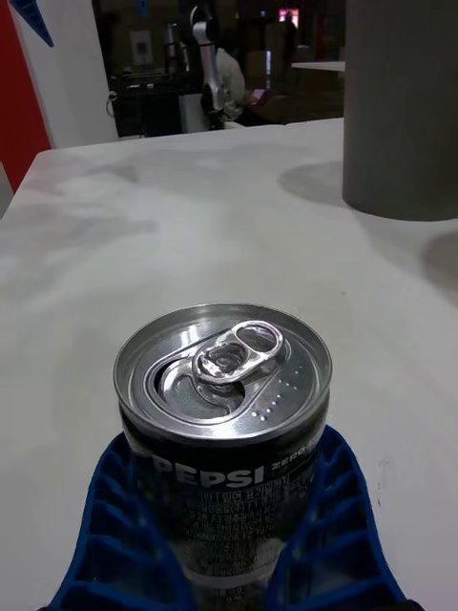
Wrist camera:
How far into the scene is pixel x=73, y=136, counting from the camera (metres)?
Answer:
approx. 2.32 metres
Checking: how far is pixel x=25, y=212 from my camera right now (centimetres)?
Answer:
approx. 50 centimetres
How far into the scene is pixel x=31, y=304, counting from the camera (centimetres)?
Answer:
approx. 31 centimetres
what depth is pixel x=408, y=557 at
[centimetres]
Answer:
approx. 14 centimetres
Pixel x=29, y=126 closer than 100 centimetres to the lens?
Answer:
no
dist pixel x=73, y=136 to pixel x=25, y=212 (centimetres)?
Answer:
approx. 217 centimetres
